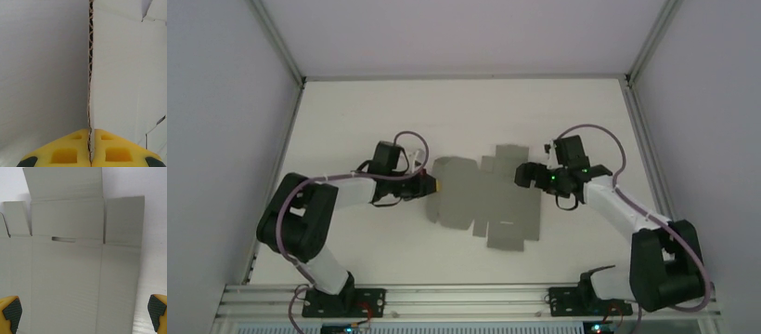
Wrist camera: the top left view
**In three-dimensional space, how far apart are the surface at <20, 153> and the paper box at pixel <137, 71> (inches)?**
5.5 inches.

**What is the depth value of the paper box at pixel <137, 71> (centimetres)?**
18.8 centimetres.

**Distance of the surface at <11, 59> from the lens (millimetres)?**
93 millimetres.

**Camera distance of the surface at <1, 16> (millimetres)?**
87 millimetres.

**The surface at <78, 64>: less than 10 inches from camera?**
Yes.

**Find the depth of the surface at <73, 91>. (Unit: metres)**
0.131 metres.

